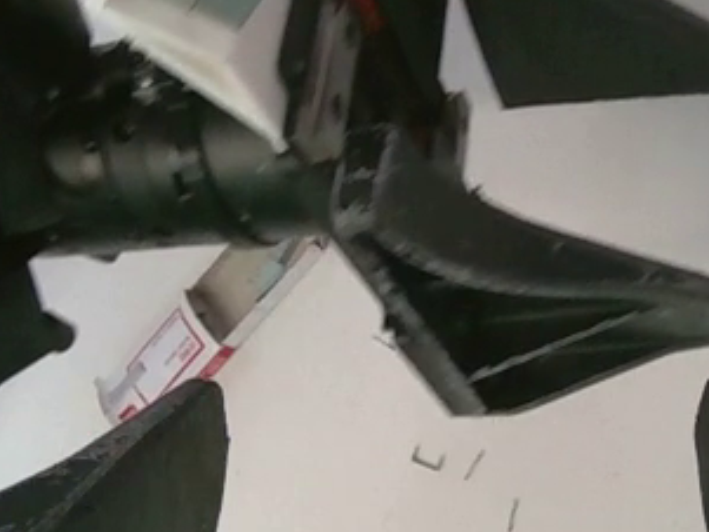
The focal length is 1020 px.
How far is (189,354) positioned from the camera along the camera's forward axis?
464 millimetres

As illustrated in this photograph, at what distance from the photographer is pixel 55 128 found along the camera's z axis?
0.254m

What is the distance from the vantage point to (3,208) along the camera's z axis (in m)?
0.254

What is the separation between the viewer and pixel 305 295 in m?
0.449

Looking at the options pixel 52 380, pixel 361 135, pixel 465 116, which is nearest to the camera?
pixel 361 135

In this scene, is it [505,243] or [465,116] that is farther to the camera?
[465,116]

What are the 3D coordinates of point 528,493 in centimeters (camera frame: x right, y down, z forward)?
(6.3, 8.1, 35.6)

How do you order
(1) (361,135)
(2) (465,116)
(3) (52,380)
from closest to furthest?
(1) (361,135), (2) (465,116), (3) (52,380)

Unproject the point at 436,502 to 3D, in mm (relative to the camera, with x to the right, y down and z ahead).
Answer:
(32, 89, 380)

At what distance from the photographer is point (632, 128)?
0.367 metres

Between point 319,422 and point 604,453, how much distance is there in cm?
13.0

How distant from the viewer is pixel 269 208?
251 millimetres

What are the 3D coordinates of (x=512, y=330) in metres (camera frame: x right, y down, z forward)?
(0.039, 0.016, 0.243)

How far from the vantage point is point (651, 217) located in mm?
353

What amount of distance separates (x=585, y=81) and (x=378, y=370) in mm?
167

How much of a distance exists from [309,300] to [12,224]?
0.653 ft

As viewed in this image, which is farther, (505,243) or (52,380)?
(52,380)

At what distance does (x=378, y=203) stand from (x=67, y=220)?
0.371ft

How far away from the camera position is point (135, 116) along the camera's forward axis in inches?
9.94

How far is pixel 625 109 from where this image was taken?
371mm

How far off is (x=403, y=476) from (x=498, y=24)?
18.9 centimetres

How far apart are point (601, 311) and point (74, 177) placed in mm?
133

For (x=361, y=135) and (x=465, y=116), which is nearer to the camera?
(x=361, y=135)
